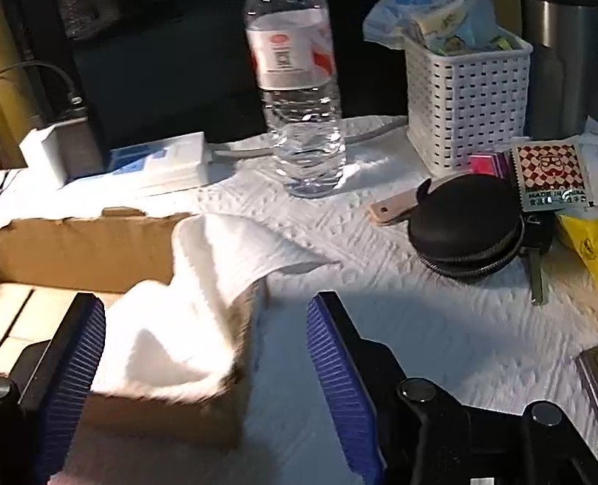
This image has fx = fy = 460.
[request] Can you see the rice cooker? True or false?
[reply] False.
[request] Depth estimate for the towel at pixel column 182, row 327, please. Answer in inches.
[reply] 10 inches.
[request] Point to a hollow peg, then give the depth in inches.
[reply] Not in frame.
